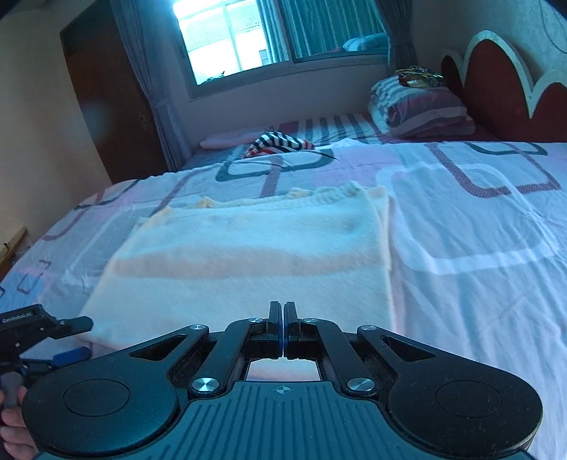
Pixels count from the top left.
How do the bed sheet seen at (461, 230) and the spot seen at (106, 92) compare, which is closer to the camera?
the bed sheet
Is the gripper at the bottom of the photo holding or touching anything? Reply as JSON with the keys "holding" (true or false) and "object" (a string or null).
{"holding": false, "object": null}
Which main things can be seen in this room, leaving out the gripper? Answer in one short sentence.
There is a bed with a patterned cover, a cream cloth item spread on it, a headboard, a pillow, a window and curtains.
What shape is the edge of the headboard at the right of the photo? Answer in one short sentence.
The headboard has a curved, scalloped edge.
